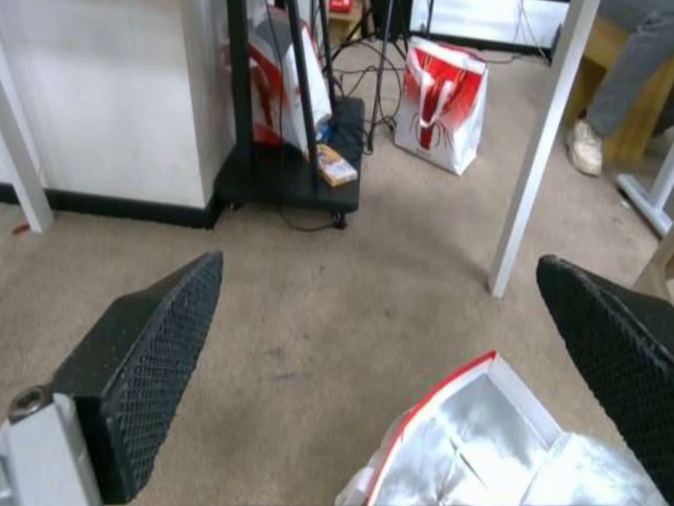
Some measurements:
Between point <269, 496> and point <616, 220>, the nearer to the camera turns out to be point <269, 496>.
The scene depth at point <304, 211> is 46.1 inches.
In the real scene, point <455, 383> and point <506, 47> are separated by 111.7 inches, point to point.
From the viewpoint of this photo, point <612, 49> is 60.0 inches away.
